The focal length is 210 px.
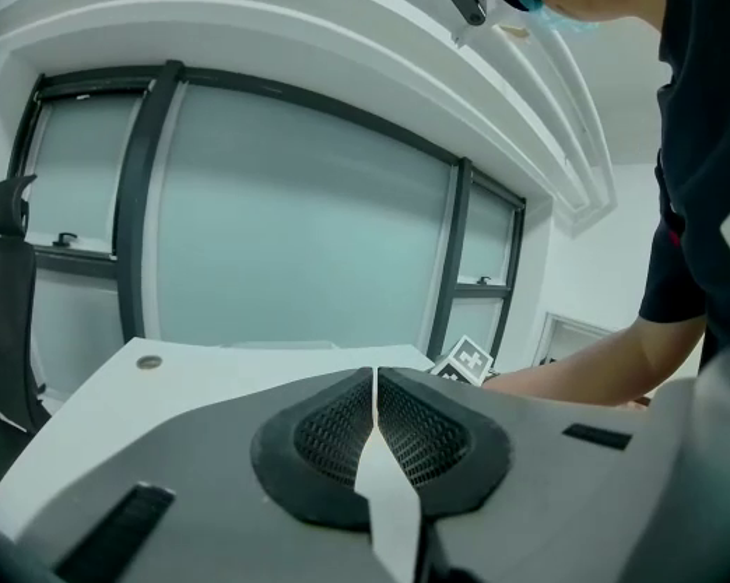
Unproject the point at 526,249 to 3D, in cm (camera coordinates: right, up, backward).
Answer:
(149.9, 35.5, -163.1)

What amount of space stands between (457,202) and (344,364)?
47.95 inches

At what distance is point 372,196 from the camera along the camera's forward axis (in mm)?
1062

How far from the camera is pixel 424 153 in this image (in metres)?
1.120

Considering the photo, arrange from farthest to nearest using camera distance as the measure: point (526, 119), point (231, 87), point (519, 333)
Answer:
point (519, 333), point (526, 119), point (231, 87)

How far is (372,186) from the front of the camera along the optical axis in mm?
1047

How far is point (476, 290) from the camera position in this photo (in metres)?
1.541

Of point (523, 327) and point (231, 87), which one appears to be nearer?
point (231, 87)

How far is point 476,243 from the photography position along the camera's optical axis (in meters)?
1.504

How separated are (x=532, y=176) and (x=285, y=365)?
1877mm

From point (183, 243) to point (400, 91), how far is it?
1158 millimetres

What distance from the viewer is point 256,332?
989mm

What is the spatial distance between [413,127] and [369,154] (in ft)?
0.982

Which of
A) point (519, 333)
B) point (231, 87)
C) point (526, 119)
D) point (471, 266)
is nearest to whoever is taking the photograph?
point (231, 87)

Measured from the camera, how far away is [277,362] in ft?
1.825

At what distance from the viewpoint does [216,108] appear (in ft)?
2.049

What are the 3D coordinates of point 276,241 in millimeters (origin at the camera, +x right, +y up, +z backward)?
(-416, 228, -924)

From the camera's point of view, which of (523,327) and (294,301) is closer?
(294,301)

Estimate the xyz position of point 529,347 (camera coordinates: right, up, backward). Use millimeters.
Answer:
(1593, -592, -1739)

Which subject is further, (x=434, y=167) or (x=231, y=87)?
(x=434, y=167)

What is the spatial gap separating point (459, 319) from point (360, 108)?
1618 mm

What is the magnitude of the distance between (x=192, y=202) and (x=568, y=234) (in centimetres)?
330.0

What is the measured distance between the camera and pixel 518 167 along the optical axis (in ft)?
3.515
